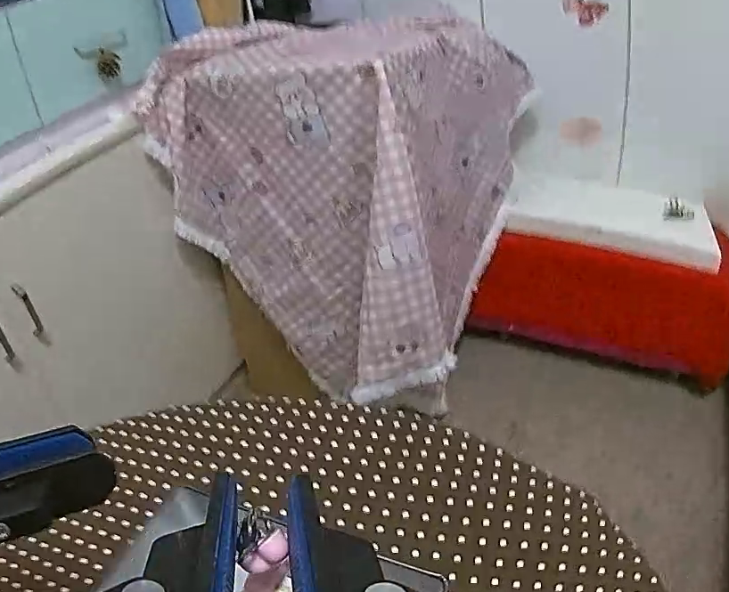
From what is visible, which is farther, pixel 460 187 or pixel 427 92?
pixel 460 187

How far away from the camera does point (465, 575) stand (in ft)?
0.885

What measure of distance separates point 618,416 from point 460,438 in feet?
3.533

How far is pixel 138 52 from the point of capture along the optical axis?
0.993 metres

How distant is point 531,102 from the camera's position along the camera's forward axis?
140.5cm

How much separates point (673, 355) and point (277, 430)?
1220 mm

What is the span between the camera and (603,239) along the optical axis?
122.6cm

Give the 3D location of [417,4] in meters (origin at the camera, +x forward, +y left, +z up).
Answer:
(1.369, -0.178, 0.803)

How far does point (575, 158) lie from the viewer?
1.447 m

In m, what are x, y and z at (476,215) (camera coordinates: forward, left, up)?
(1.230, -0.257, 0.183)

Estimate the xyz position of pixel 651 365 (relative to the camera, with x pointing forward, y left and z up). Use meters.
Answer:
(1.287, -0.756, -0.155)

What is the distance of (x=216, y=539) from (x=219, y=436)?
297 millimetres

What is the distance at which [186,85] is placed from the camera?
945 millimetres

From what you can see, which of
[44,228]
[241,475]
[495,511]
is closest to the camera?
[495,511]

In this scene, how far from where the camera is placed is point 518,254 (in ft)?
4.239

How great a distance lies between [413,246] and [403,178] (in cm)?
10.9

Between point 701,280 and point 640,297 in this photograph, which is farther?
point 640,297

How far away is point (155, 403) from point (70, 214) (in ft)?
1.549

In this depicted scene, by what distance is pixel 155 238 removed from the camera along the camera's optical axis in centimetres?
102.6

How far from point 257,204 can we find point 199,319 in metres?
0.328

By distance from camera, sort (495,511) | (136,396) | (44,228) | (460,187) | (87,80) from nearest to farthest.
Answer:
(495,511)
(44,228)
(87,80)
(136,396)
(460,187)

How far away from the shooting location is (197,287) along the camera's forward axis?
1164 mm

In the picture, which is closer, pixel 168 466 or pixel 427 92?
pixel 168 466
